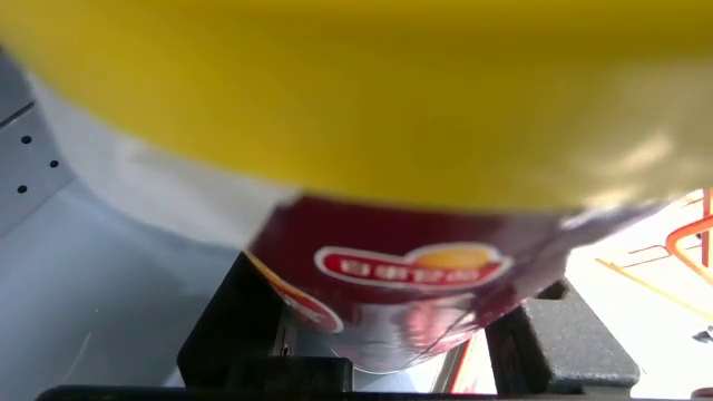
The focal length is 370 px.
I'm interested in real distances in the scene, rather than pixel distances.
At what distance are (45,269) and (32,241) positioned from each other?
0.075 ft

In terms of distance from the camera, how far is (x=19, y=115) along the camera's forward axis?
0.732ft

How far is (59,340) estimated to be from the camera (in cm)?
18.5

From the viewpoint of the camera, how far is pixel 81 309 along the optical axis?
19.6 centimetres

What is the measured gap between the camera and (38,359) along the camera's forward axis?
17.9cm

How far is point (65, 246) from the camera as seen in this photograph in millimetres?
216

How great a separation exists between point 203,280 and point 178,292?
14 mm

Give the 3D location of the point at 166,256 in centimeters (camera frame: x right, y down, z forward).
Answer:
(-11.3, 3.1, 22.0)

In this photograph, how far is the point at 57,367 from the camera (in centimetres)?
17.9

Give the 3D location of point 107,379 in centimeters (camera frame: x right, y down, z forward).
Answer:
(-12.3, 8.7, 18.2)

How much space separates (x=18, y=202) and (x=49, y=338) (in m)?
0.099

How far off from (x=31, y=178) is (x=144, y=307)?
0.124 m

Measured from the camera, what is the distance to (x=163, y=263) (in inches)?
8.57

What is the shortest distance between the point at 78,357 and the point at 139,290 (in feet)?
0.133

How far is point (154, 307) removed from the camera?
0.203 metres

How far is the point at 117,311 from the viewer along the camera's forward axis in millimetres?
199

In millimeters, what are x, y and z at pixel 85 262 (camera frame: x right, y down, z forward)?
(-156, 33, 212)

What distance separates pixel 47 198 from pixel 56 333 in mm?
100
